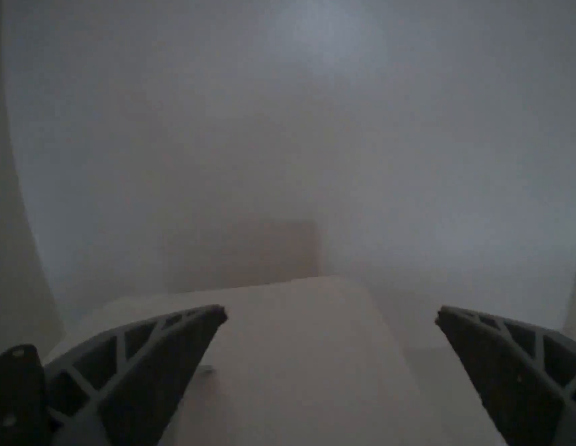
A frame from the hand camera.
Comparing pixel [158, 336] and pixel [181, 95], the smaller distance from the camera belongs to pixel [158, 336].
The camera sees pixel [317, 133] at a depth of 0.461 metres.
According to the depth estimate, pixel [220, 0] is 0.417 metres from the camera.
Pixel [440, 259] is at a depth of 0.502 metres.
